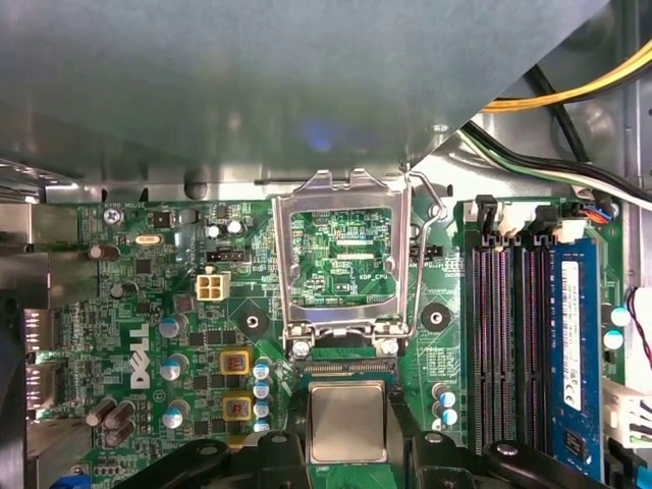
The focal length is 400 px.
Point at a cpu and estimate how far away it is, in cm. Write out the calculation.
Location: (348, 421)
Edge pixels: (346, 381), (348, 464)
Size in the image = √((348 − 346)² + (464 − 381)²) = 83 px
Actual size ≈ 3.3 cm
Distance from the camera = focal length × actual size / size in the image = 400 × 3.3 / 83 = 15.9 cm
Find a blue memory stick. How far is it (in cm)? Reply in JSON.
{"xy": [573, 346], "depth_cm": 14.6}
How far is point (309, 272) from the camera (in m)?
0.17
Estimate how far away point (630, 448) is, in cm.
15.3
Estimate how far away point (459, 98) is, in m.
0.08
